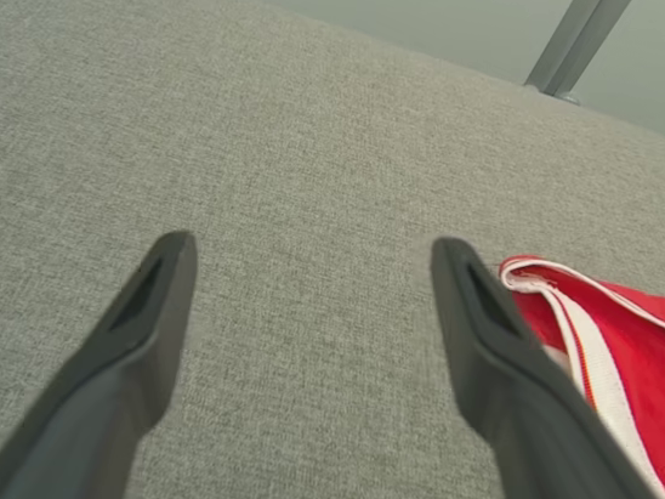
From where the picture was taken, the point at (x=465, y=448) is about 19.1 centimetres away.
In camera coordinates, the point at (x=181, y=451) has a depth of 16.1 centimetres.
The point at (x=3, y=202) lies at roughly 20.1 centimetres from the camera.
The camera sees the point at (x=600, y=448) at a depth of 7.2 centimetres.
